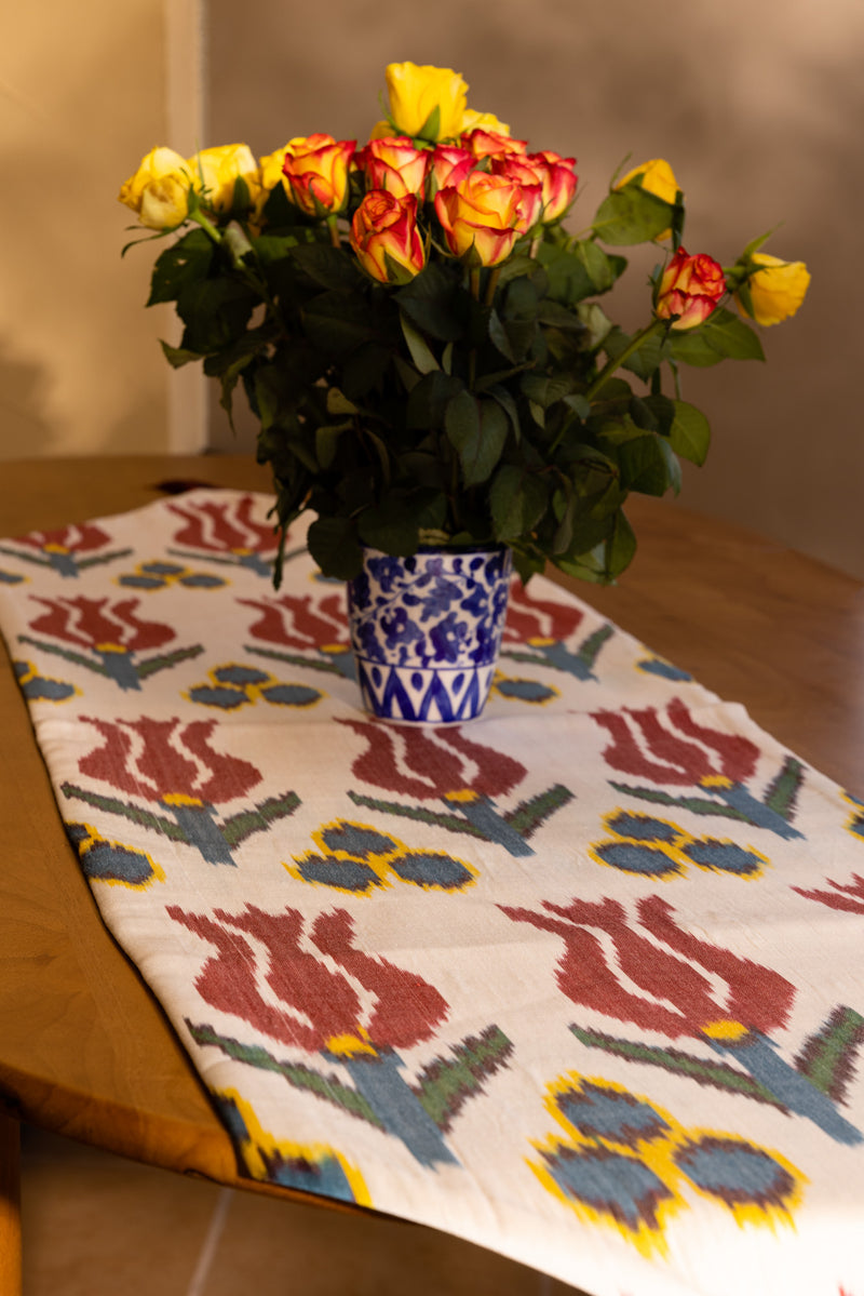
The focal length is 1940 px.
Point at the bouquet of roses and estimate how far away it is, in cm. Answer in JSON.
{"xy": [447, 328], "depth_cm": 111.5}
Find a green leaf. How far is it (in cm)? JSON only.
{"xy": [715, 341], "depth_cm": 120.1}
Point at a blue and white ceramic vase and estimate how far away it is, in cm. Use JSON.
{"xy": [429, 631], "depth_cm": 123.3}
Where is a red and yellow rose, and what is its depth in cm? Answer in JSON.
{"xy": [486, 215], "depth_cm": 105.3}
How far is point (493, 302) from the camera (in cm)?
111.9
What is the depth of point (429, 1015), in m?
0.931
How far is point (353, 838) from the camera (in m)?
1.099
